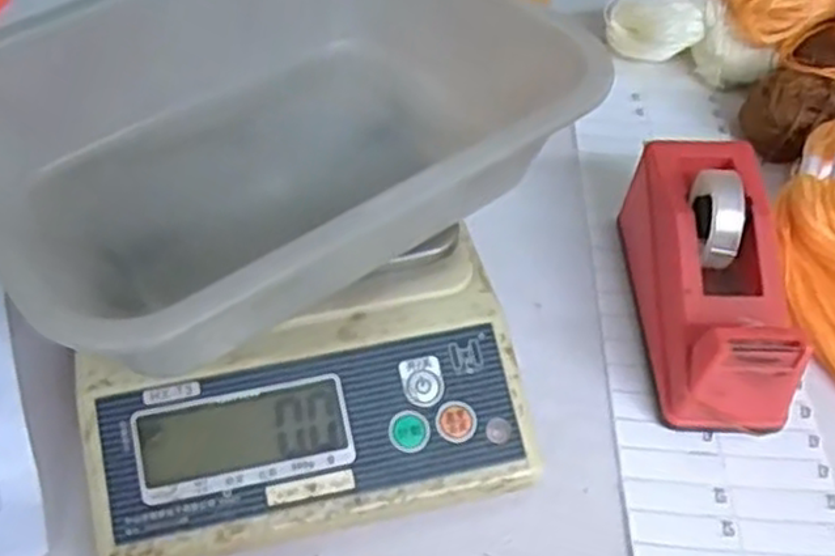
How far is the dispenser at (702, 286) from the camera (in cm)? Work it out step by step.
Endpoints: (679, 139), (745, 432)
Actual size ≈ 15.6 cm
Apparent size = √((745 − 679)² + (432 − 139)²) = 300 px
Focal length ≈ 850 px
Depth = focal length × actual size / apparent size = 850 × 15.6 / 300 = 44.2 cm
